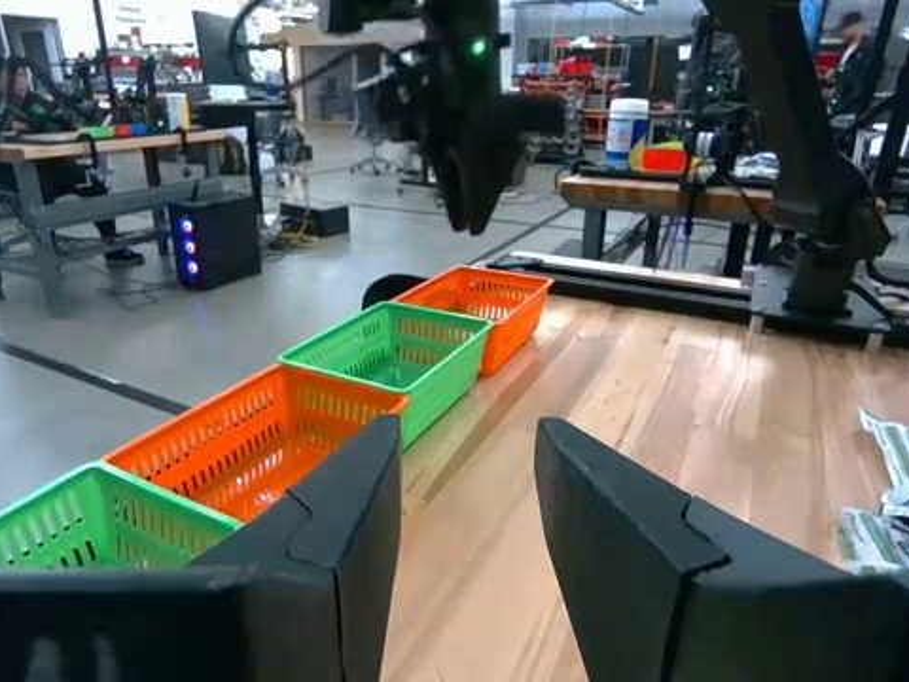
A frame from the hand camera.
the green basket located at (101, 520) separation from fingertips: 28.8 centimetres
